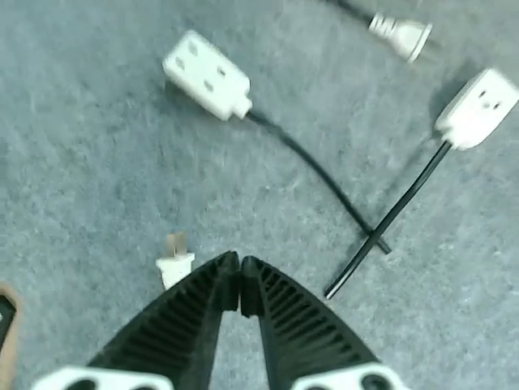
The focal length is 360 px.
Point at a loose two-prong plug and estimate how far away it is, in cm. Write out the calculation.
Location: (174, 264)
Opposite edges: (157, 267), (187, 250)
Apparent size = √((187 - 157)² + (267 - 250)²) = 34 px
Actual size ≈ 2.0 cm
Distance from the camera = focal length · actual size / apparent size = 360 · 2.0 / 34 = 21.2 cm
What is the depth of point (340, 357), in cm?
8.1
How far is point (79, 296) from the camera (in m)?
0.217
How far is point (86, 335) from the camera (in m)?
0.216
